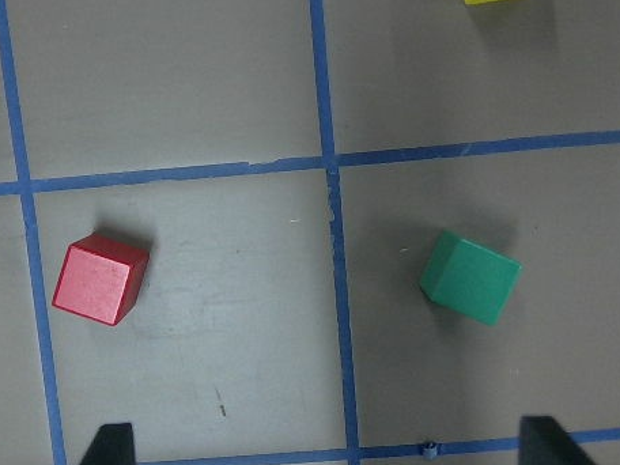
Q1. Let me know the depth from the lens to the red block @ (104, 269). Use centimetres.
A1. 45

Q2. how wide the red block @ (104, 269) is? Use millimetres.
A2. 57

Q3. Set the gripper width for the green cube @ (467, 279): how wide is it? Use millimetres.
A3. 60

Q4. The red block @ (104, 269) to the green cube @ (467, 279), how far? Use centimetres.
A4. 25

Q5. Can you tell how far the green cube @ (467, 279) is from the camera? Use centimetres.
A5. 44

